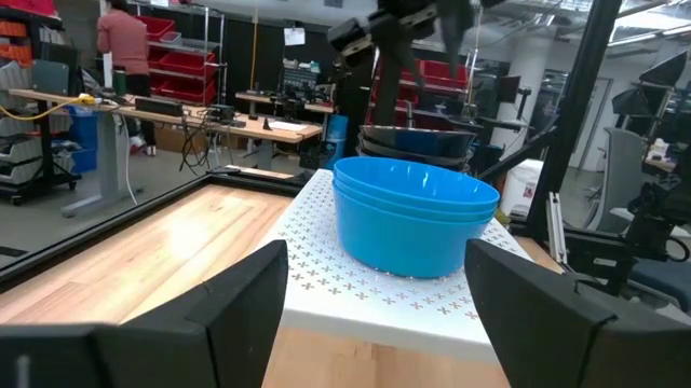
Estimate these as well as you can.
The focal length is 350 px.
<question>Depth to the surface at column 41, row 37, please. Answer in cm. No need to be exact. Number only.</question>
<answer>235</answer>
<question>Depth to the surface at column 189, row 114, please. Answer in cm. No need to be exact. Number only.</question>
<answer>220</answer>
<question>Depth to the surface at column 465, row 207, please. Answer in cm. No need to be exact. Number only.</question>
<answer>21</answer>
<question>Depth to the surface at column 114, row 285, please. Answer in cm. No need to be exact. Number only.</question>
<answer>40</answer>
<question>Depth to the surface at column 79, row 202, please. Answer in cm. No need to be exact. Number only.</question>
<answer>273</answer>
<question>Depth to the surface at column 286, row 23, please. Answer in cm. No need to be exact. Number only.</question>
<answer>408</answer>
